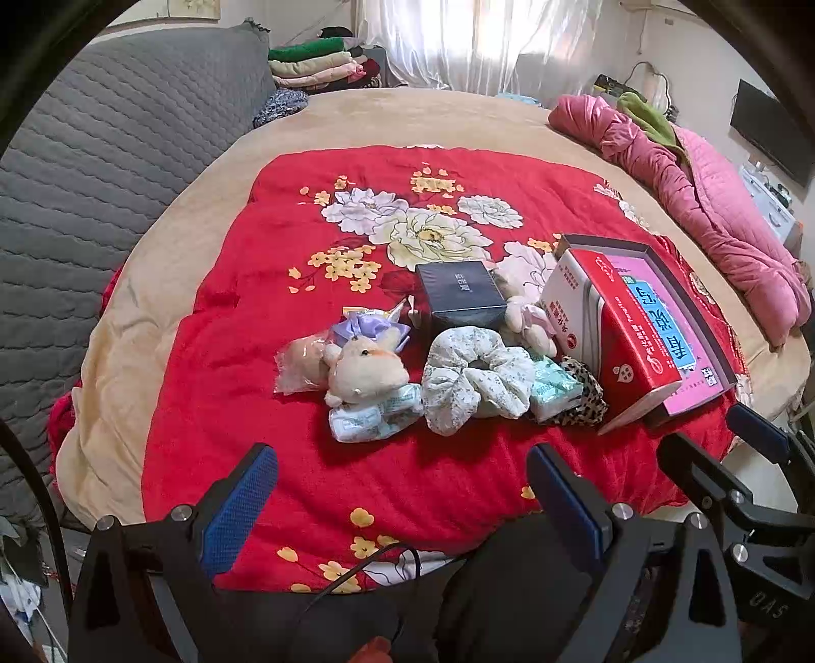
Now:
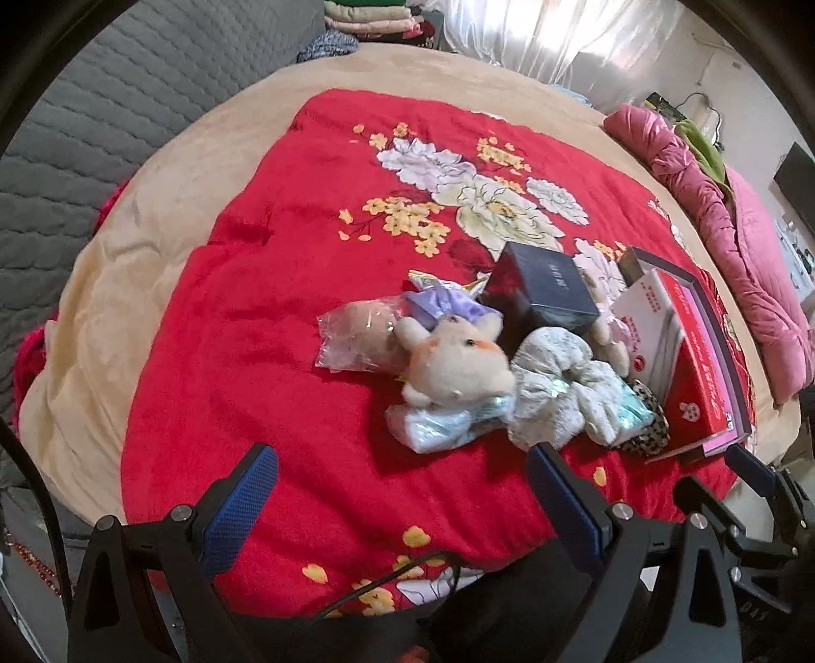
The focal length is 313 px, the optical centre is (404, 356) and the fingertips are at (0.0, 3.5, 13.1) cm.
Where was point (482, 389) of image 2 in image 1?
[376, 385]
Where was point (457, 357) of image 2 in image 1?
[354, 365]
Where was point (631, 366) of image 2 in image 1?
[563, 345]
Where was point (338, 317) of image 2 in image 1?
[286, 353]
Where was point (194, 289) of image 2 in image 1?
[185, 350]
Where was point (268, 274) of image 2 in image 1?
[238, 330]
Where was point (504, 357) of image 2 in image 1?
[397, 359]
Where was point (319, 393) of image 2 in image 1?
[279, 412]
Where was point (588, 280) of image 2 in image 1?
[497, 278]
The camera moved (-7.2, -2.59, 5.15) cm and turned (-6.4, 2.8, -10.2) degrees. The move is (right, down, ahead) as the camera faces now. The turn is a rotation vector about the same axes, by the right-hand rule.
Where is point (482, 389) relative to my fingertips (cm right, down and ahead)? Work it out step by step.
Same point in image 1: (376, 385)
Lens distortion: small
Corrected for the turn = (376, 385) rotated by (6.4, -2.8, 10.2) degrees = (359, 343)
Shift in x = 359 - 482 = -123 px
Pixels from centre = 359 - 404 = -45 px
Depth = (focal length · move right - pixels from centre · move ahead) / shift = (313 · (-7.2) - (-45) · 5.15) / (-123) = (-2253.6 - (-231.75)) / (-123) = -2021.85 / (-123) = 16.4 cm
Right of the camera = (x - centre x) · depth / focal length = (482 - 404) · 16.4 / 313 = 4.1 cm
Down from the camera = (y - centre y) · depth / focal length = (389 - 356) · 16.4 / 313 = 1.7 cm
From the fingertips = (right, down, depth) - fingertips = (4.1, 1.7, 16.4) - (0.0, 3.5, 13.1) = (4.1, -1.8, 3.3) cm
Would closing now pinch that exact spot? no
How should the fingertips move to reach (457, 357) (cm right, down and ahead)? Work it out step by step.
Same point in image 1: (354, 365)
Lens distortion: small
Corrected for the turn = (354, 365) rotated by (6.4, -2.8, 10.2) degrees = (340, 320)
Shift in x = 340 - 457 = -117 px
Pixels from centre = 340 - 404 = -64 px
Depth = (focal length · move right - pixels from centre · move ahead) / shift = (313 · (-7.2) - (-64) · 5.15) / (-117) = (-2253.6 - (-329.6)) / (-117) = -1924 / (-117) = 16.4 cm
Right of the camera = (x - centre x) · depth / focal length = (457 - 404) · 16.4 / 313 = 2.8 cm
Down from the camera = (y - centre y) · depth / focal length = (357 - 356) · 16.4 / 313 = 0.1 cm
From the fingertips = (right, down, depth) - fingertips = (2.8, 0.1, 16.4) - (0.0, 3.5, 13.1) = (2.8, -3.4, 3.3) cm
Would closing now pinch that exact spot? no
